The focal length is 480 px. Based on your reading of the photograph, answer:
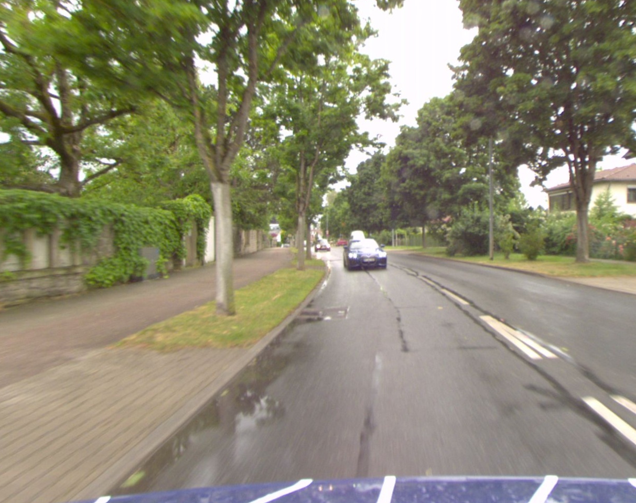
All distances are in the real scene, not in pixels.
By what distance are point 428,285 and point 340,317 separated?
566cm

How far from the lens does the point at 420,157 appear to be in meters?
32.0

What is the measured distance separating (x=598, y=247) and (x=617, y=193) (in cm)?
1746

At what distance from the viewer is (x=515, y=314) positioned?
8.85 meters

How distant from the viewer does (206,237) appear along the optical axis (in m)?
21.4

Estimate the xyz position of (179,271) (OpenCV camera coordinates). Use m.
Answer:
(-4.86, 0.71, 18.54)

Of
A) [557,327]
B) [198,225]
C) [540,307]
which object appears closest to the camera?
[557,327]

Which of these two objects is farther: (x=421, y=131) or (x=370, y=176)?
(x=370, y=176)

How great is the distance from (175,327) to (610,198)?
117 ft

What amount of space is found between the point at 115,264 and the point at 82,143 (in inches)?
229

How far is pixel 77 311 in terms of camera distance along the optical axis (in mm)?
10541

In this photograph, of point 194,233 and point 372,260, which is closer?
point 194,233

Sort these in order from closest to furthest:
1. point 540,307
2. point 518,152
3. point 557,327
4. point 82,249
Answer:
point 557,327 < point 540,307 < point 82,249 < point 518,152

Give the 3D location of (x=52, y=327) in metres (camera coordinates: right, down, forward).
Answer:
(-4.38, 1.27, 8.96)

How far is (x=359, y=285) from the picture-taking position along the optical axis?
16201mm

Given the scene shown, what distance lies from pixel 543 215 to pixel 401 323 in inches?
1017

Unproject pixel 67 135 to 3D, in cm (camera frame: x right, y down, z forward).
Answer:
(-665, -320, 1420)

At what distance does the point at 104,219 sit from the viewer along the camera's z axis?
1322 cm

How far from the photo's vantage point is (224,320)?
8578 millimetres

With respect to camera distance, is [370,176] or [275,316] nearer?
[275,316]

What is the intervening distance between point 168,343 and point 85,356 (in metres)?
1.05

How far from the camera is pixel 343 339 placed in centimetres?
783

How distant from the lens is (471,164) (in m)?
32.3
